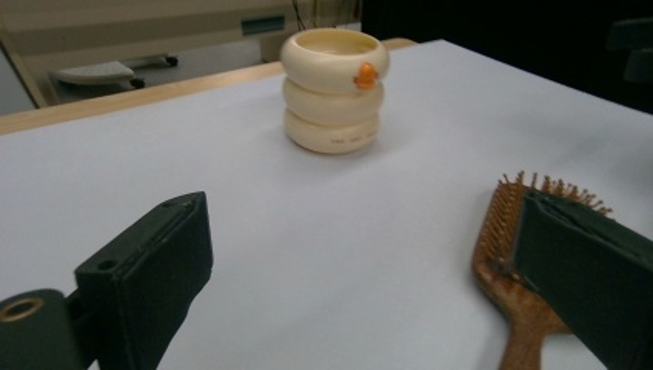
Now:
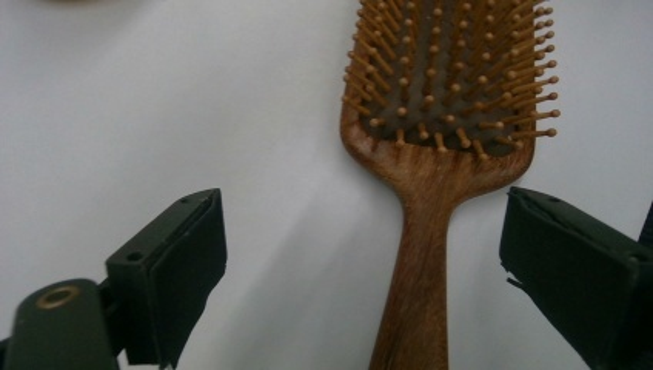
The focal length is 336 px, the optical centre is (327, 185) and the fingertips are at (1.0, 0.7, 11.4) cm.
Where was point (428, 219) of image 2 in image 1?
[529, 330]
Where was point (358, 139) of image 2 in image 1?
[483, 271]
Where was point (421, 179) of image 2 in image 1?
[524, 306]
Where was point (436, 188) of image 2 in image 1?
[535, 315]
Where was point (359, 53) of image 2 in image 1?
[491, 223]
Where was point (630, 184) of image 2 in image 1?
out of view
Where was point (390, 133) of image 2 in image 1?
[505, 273]
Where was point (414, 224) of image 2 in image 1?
[519, 330]
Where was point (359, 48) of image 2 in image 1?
[491, 222]
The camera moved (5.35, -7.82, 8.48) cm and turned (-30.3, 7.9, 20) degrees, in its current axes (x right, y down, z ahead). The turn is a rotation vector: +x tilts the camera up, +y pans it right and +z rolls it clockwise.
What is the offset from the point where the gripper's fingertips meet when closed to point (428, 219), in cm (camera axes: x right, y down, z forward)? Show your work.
Match in image 1: (529, 330)
Lens distortion: small
Corrected for the turn = (529, 330) rotated by (30.3, -7.9, -20) degrees = (470, 82)
Disparity in y = 82 − 219 = -137 px
Pixels from centre = 82 − 185 = -103 px
Depth = (focal length × move down − pixels from centre × move ahead) ÷ disparity = (336 × (-7.82) − (-103) × 8.48) ÷ (-137) = (-2627.52 − (-873.44)) ÷ (-137) = -1754.08 ÷ (-137) = 12.8 cm
Right of the camera = (x − centre x) × depth ÷ focal length = (428 − 327) × 12.8 ÷ 336 = 3.8 cm
Down from the camera = (y − centre y) × depth ÷ focal length = (219 − 185) × 12.8 ÷ 336 = 1.3 cm
Offset = (right, down, depth) − fingertips = (3.8, 1.3, 12.8) − (1.0, 0.7, 11.4) = (2.8, 0.6, 1.4) cm
Between the fingers? maybe
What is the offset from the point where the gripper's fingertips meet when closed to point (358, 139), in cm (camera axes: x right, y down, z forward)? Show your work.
Match in image 1: (483, 271)
Lens distortion: small
Corrected for the turn = (483, 271) rotated by (30.3, -7.9, -20) degrees = (424, 41)
Disparity in y = 41 − 139 = -98 px
Pixels from centre = 41 − 185 = -144 px
Depth = (focal length × move down − pixels from centre × move ahead) ÷ disparity = (336 × (-7.82) − (-144) × 8.48) ÷ (-98) = (-2627.52 − (-1221.12)) ÷ (-98) = -1406.4 ÷ (-98) = 14.4 cm
Right of the camera = (x − centre x) × depth ÷ focal length = (358 − 327) × 14.4 ÷ 336 = 1.3 cm
Down from the camera = (y − centre y) × depth ÷ focal length = (139 − 185) × 14.4 ÷ 336 = -2.0 cm
Offset = (right, down, depth) − fingertips = (1.3, -2.0, 14.4) − (1.0, 0.7, 11.4) = (0.3, -2.7, 3.0) cm
Between the fingers? no
